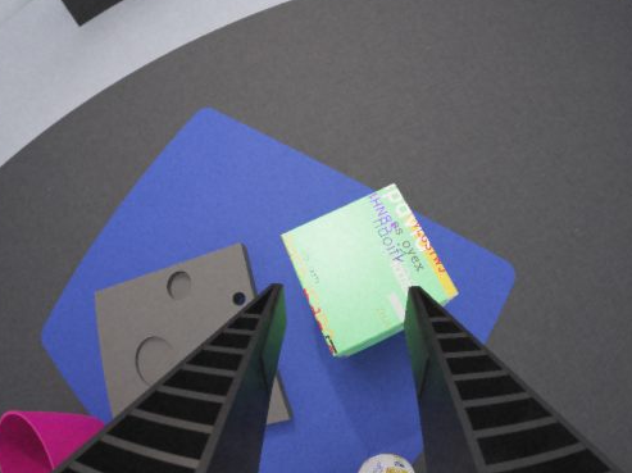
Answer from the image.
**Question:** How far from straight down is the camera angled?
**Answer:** 22 deg

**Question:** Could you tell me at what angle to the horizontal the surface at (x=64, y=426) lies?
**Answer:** 88 deg

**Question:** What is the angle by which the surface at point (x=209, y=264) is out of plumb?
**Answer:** 90 deg

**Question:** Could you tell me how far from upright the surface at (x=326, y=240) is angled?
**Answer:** 90 deg

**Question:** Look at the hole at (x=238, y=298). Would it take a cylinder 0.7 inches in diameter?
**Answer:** No

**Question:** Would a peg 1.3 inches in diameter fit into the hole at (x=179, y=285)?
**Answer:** No

